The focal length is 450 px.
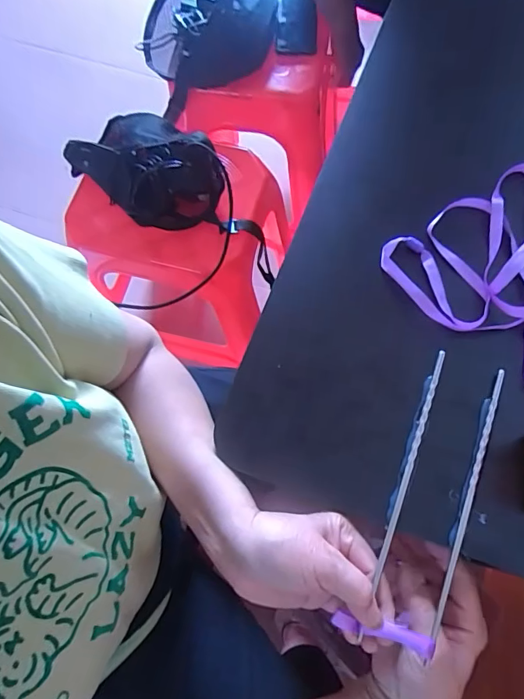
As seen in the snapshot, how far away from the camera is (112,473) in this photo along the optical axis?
0.294 metres

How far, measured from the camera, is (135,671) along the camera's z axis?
46.7cm

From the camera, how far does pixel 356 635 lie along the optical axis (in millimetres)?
290

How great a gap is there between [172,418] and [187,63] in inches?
30.25

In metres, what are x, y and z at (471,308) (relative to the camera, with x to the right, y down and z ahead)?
(0.188, -0.036, 0.391)

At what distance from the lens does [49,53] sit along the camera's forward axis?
2082 millimetres

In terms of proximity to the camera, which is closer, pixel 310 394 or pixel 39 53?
pixel 310 394

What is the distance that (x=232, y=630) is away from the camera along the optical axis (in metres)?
0.507

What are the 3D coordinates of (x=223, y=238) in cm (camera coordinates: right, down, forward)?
(-6.1, -18.1, 76.6)

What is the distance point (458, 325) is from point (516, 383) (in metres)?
0.066

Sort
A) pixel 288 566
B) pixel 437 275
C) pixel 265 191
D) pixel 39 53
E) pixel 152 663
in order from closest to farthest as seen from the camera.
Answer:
pixel 288 566 < pixel 437 275 < pixel 152 663 < pixel 265 191 < pixel 39 53

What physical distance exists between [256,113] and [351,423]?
764mm

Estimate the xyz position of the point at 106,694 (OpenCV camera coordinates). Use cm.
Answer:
(-16.4, 36.6, 45.6)

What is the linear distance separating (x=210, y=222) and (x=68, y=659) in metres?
0.631

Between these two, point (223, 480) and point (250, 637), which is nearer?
point (223, 480)

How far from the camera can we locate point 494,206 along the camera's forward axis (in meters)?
0.401

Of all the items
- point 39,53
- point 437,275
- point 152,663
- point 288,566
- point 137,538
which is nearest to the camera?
point 288,566

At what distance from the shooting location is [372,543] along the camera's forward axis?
0.316 metres

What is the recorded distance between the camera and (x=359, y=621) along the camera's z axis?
28.5 cm

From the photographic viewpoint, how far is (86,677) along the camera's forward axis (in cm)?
27.7

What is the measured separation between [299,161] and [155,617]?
84.8 centimetres

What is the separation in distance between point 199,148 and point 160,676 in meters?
0.675

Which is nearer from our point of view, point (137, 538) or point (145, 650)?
point (137, 538)
